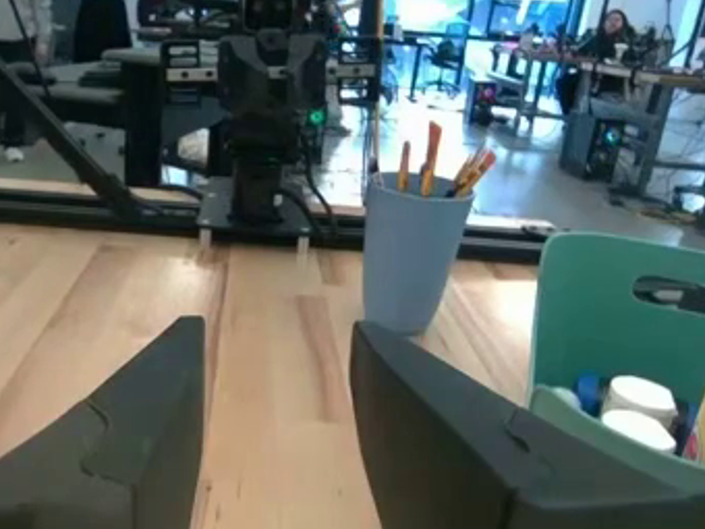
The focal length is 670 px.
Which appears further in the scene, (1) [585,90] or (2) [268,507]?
(1) [585,90]

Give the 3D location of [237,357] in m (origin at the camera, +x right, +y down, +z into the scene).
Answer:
(-0.088, 0.070, 0.498)

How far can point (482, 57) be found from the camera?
5.313 meters

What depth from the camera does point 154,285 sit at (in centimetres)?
59.9

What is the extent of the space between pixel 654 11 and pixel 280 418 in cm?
549.7

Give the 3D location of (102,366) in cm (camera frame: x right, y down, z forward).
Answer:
(-17.8, 7.3, 45.7)

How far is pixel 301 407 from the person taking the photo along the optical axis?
45.1 cm

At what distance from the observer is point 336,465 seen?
0.401 metres

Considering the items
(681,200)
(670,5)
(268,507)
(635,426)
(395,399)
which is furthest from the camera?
(670,5)

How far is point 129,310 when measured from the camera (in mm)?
543

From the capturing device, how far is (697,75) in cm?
453.2

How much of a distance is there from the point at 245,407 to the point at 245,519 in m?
0.102

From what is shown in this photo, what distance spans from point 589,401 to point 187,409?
1.393ft

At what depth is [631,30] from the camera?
5.127 m

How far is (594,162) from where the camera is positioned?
203.61 inches

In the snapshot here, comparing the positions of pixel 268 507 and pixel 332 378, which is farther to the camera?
pixel 332 378

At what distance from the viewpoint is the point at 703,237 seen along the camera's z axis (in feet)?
13.910

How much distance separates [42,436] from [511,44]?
5620 millimetres

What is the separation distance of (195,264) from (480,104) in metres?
4.925

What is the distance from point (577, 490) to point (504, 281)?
681mm

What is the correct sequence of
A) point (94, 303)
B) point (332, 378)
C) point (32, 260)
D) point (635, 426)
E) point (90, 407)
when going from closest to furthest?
point (90, 407)
point (635, 426)
point (332, 378)
point (94, 303)
point (32, 260)

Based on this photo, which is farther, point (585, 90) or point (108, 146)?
point (585, 90)

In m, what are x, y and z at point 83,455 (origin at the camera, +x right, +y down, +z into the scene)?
(-0.025, 0.018, 0.060)
